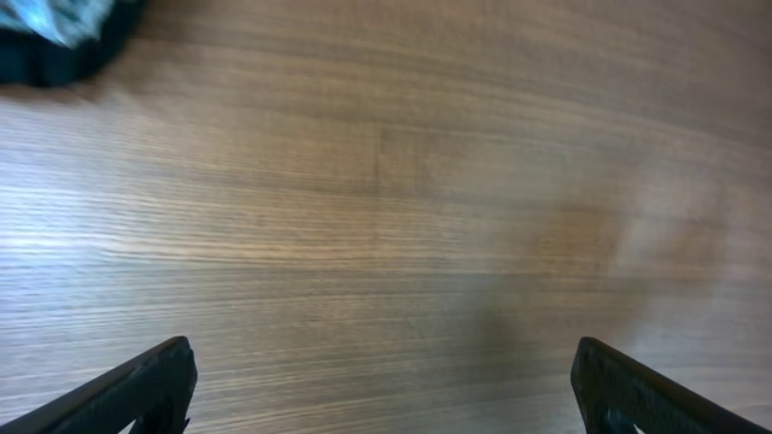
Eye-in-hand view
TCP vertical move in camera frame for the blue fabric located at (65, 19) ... up
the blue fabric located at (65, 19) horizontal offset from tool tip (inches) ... 6 left
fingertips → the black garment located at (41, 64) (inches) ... 9
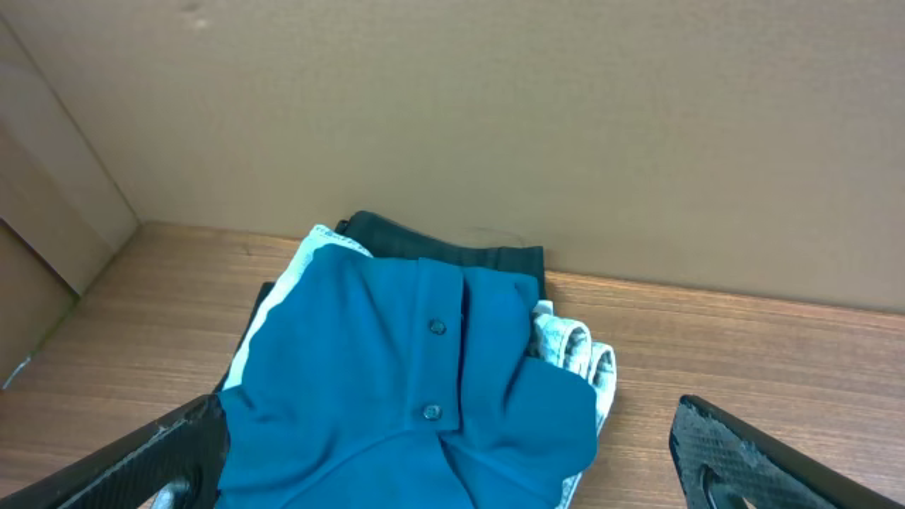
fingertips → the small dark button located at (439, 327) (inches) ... 9
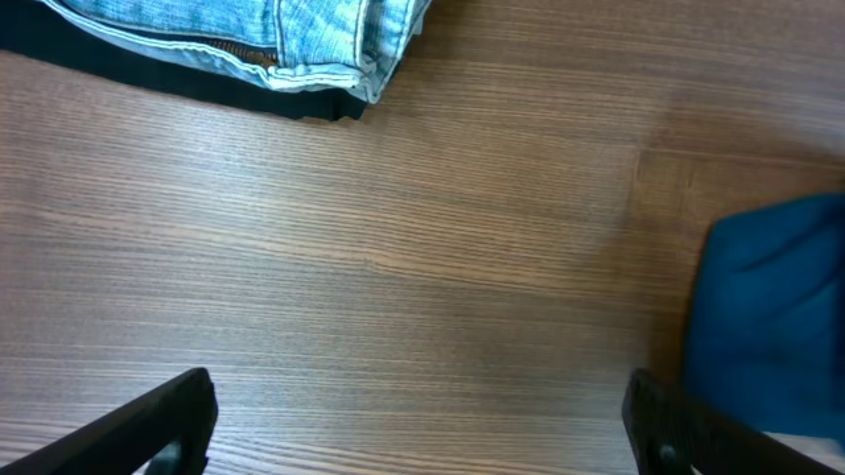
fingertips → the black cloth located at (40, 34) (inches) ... 11
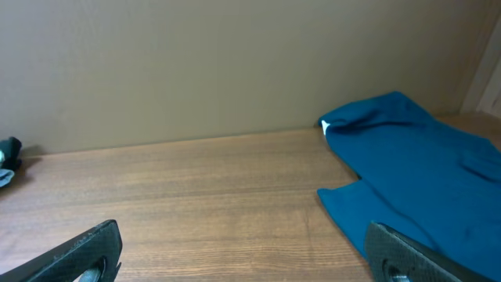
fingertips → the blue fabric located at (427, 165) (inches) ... 16
